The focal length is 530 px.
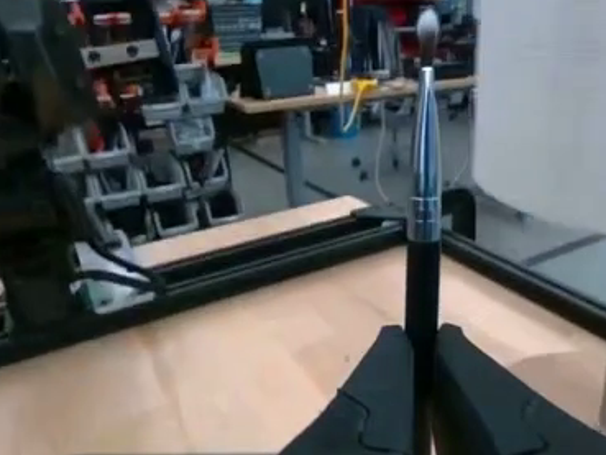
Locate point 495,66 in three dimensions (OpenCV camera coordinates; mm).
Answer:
(71, -59, 192)

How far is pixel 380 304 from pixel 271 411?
0.502ft

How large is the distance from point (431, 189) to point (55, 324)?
1.376 ft

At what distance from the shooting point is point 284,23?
3835 millimetres

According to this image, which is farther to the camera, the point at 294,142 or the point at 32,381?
the point at 294,142

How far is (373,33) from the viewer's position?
313.7 cm

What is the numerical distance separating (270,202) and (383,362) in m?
2.815

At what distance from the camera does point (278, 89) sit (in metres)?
2.102

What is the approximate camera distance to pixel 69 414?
0.369 metres

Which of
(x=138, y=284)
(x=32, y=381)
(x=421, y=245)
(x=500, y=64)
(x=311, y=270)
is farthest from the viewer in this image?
(x=311, y=270)

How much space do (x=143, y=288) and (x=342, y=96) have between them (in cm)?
179.5

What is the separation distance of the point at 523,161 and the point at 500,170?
16 millimetres

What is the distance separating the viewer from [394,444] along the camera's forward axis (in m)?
0.059

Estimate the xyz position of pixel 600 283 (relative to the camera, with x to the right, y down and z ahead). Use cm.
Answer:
(122.8, 22.8, 205.3)

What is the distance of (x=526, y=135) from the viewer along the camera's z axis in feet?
0.586

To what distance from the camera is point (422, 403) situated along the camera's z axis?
0.089 m

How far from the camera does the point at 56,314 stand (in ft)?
1.467

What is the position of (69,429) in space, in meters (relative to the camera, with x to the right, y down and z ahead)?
(-0.150, 0.131, 0.355)

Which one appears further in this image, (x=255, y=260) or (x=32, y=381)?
(x=255, y=260)

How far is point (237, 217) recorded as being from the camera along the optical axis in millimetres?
2197

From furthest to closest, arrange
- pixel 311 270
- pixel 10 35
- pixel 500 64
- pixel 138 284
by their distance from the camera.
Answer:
1. pixel 311 270
2. pixel 138 284
3. pixel 10 35
4. pixel 500 64

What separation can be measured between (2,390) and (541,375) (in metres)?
0.374

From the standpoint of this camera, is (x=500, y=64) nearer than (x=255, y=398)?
Yes
